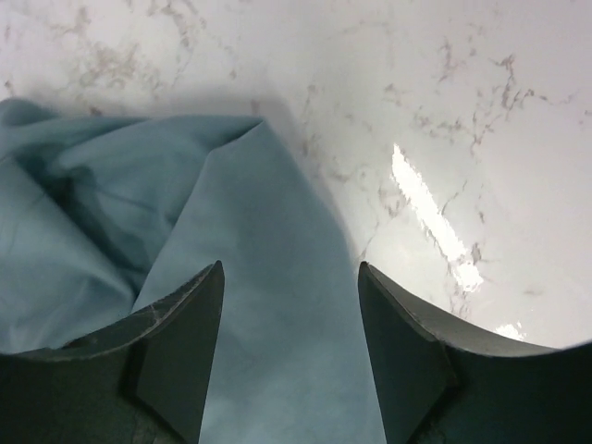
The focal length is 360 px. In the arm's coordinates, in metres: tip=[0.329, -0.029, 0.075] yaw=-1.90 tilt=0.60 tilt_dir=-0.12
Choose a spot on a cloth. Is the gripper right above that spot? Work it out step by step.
Cloth: at (117, 207)
Going straight down, the gripper lands at: (302, 240)
Error right in the image: about -0.102 m
Error up in the image: about 0.016 m
Image right, in the arm's axes = (cos(yaw), sin(yaw)) = (cos(-1.90), sin(-1.90)) = (-0.323, -0.946)
Image up, in the arm's axes = (-sin(yaw), cos(yaw)) = (0.946, -0.323)
Move = error right * image right + error up * image up = -0.102 * (-0.323, -0.946) + 0.016 * (0.946, -0.323) = (0.048, 0.091) m
Target = tip + move = (0.329, -0.029) + (0.048, 0.091) = (0.377, 0.062) m
Length of the move = sqrt(0.048^2 + 0.091^2) = 0.103 m
Lined up (within 0.02 m)? 0.103 >= 0.02, so no
